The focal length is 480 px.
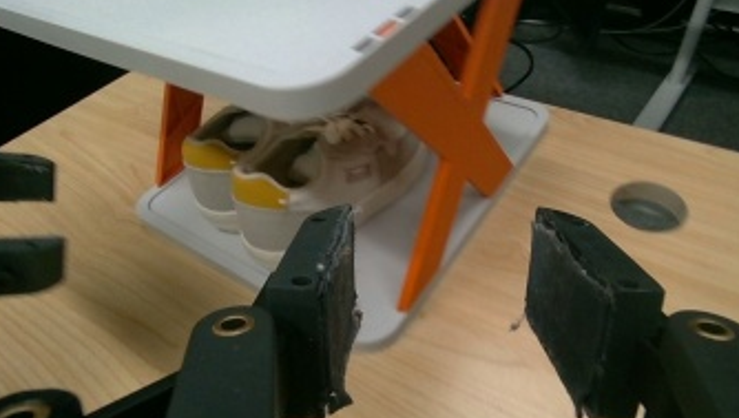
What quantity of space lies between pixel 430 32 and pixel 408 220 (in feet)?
0.524

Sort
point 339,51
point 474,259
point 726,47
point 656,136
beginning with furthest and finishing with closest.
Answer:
1. point 726,47
2. point 656,136
3. point 474,259
4. point 339,51

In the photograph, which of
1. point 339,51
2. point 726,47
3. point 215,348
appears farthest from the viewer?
point 726,47

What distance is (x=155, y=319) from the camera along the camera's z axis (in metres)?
0.317

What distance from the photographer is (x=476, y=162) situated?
289mm

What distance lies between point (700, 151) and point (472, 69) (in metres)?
0.223

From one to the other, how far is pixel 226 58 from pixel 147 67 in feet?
0.132

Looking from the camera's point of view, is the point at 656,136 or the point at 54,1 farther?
the point at 656,136

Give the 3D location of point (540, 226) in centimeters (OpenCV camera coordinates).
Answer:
(3.5, 0.4, 9.7)

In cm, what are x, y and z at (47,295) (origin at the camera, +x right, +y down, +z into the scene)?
(-22.3, 6.0, 34.7)

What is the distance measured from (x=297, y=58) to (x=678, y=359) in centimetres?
15.0

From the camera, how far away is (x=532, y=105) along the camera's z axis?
0.402 meters

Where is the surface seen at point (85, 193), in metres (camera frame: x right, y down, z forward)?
(-0.239, -0.013, 0.423)

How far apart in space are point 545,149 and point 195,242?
273 millimetres

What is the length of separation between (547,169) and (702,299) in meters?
0.139

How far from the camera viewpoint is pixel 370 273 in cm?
30.4

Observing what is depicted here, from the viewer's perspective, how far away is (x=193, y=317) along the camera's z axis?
31.3 cm

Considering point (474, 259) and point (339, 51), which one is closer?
point (339, 51)

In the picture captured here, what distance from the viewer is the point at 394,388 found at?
0.844 ft

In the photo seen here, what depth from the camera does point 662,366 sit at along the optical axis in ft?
0.215

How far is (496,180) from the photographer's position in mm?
326

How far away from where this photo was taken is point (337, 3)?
0.202 m

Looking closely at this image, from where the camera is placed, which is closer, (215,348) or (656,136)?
(215,348)
